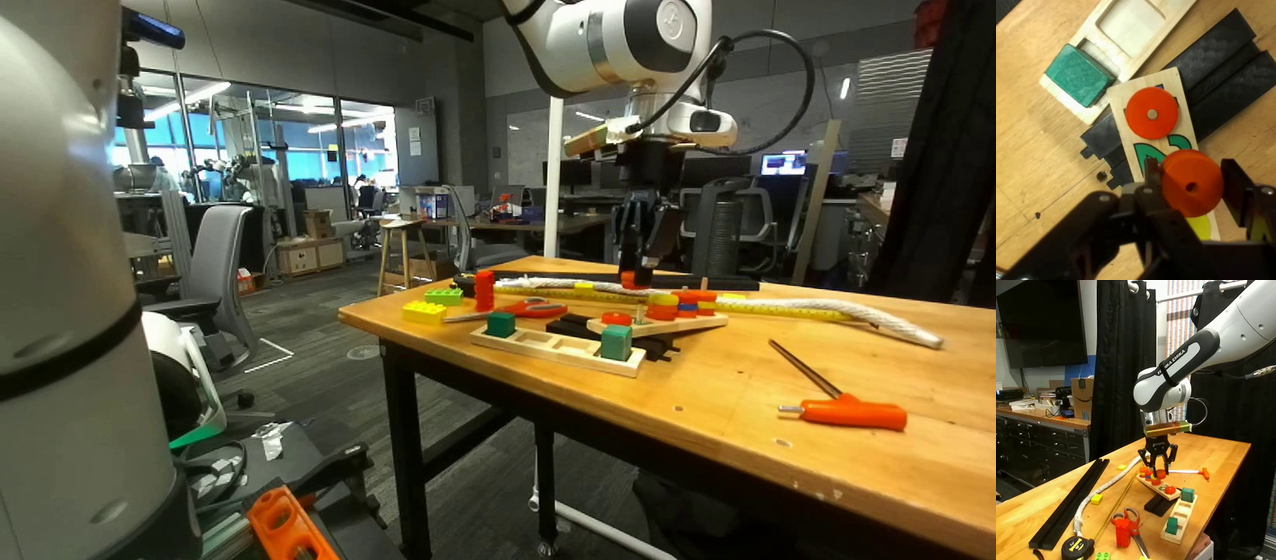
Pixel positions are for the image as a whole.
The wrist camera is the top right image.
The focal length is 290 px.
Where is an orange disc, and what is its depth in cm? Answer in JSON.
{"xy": [1192, 171], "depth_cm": 15.5}
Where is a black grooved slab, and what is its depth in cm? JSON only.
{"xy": [1236, 90], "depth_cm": 22.1}
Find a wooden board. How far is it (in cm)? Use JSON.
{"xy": [1185, 125], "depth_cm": 21.3}
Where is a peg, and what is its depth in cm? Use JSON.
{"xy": [1152, 113], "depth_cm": 20.3}
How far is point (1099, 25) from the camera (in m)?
0.230
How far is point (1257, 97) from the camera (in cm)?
22.1
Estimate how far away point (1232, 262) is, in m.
0.087
